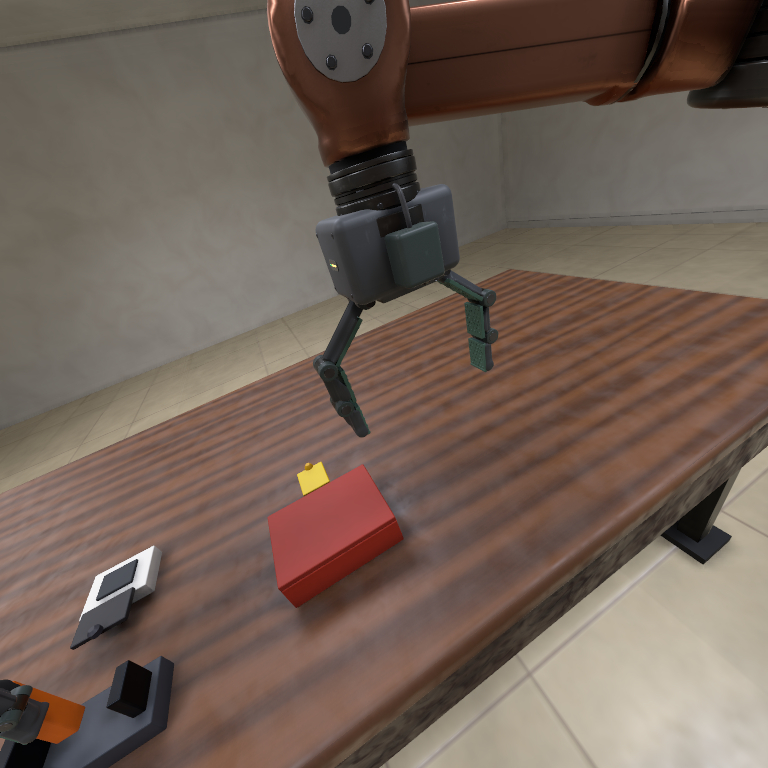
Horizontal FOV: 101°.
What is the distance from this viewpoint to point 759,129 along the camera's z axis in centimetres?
285.0

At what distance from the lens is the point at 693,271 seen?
2.601m

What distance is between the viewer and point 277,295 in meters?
4.642

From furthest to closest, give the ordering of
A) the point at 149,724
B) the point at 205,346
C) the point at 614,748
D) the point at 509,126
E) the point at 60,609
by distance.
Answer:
1. the point at 509,126
2. the point at 205,346
3. the point at 614,748
4. the point at 60,609
5. the point at 149,724

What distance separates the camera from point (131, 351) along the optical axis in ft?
13.636

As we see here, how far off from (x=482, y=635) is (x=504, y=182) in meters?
6.688

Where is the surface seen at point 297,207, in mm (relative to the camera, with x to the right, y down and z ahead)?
(-1195, -2439, 4307)

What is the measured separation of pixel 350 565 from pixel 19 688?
332 mm

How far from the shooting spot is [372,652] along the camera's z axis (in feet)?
1.239

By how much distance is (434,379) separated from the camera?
831mm

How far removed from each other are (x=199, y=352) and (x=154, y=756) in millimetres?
4781

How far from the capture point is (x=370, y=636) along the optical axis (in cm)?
39.2

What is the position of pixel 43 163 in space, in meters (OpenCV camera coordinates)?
(-3.506, -2.270, 3.210)

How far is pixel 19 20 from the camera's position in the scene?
2627mm

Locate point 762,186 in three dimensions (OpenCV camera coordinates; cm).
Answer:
(361.5, -188.6, 297.7)

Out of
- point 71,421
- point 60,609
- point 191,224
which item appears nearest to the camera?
point 60,609

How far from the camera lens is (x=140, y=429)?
113.41 inches

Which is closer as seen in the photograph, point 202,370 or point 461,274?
point 202,370

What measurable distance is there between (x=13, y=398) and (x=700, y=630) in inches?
245.19

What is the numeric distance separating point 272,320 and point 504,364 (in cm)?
452.4

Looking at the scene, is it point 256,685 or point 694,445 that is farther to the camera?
point 694,445

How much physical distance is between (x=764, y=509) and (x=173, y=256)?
532.1 centimetres
